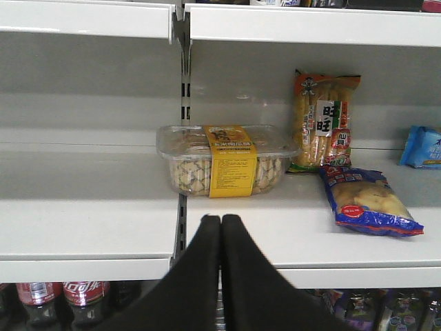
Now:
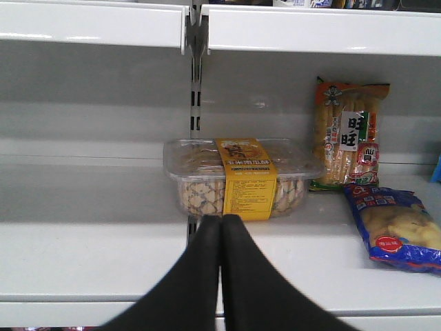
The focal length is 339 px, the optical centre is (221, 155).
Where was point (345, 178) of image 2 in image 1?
[321, 160]
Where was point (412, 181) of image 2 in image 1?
[383, 164]
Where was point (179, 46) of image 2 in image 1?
[167, 37]
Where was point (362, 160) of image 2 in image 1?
[336, 144]
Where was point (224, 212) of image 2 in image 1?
[211, 188]
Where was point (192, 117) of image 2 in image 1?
[183, 107]
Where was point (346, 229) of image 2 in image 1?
[319, 203]
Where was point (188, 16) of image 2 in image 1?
[174, 13]
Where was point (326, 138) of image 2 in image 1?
[303, 124]
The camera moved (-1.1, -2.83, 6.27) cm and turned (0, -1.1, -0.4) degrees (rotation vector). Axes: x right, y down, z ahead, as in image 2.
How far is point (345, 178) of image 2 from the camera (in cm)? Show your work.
Same point in image 1: (321, 160)
Lens distortion: small
Without the rotation = (321, 160) rotated by (0, 1.1, 0.4) degrees = (328, 161)
Parallax in x = 328 − 345 = -17 px
Pixels from centre = 328 − 221 = 107 px
Depth = (focal length × move right − pixels from centre × move ahead) / parallax = (339 × (-1.1) − 107 × 6.27) / (-17) = (-372.9 − 670.89) / (-17) = -1043.79 / (-17) = 61.4 cm
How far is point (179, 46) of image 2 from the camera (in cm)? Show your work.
Same point in image 1: (167, 37)
Lens distortion: small
Without the rotation = (167, 37) rotated by (0, 1.1, 0.4) degrees = (174, 37)
Parallax in y = 37 − 46 = -9 px, too small to triangulate
Depth by eye ≈ 26.4 cm
